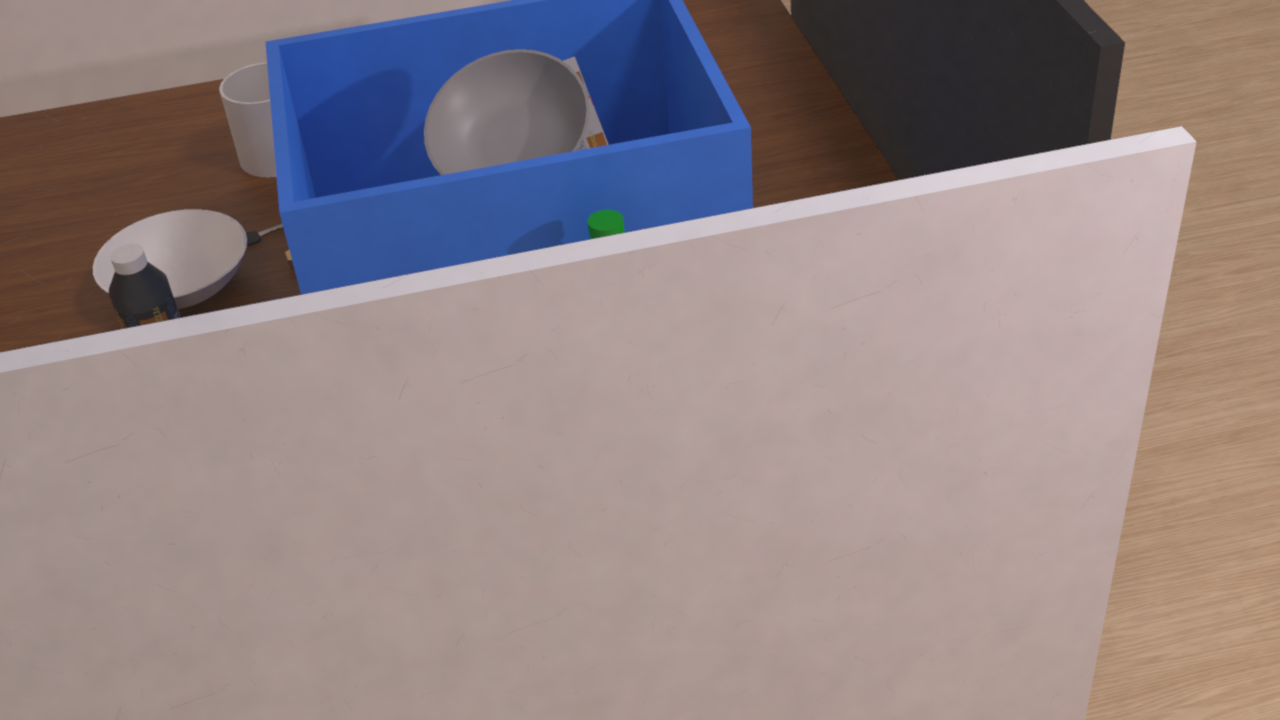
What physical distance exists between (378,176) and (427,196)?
1.080 ft

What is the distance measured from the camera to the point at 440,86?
1557mm

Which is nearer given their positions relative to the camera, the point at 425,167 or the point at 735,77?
the point at 425,167

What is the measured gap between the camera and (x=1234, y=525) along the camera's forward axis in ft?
6.995

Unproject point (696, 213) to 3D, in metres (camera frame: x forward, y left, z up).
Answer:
(1.368, -0.050, 0.129)

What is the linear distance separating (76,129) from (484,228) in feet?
2.446

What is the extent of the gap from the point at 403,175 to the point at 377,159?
0.110ft

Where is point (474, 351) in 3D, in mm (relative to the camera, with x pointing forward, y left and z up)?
(1011, 108, 6)

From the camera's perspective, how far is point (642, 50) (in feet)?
5.192

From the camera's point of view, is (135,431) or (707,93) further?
(707,93)

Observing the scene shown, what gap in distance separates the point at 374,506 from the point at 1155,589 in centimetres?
132.2

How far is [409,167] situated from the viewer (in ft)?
5.275

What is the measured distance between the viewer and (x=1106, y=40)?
119.6 centimetres

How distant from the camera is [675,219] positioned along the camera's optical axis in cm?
136.7

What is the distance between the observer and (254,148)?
169.8 cm

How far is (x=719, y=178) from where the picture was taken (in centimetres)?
135.0

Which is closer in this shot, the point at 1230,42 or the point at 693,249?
the point at 693,249
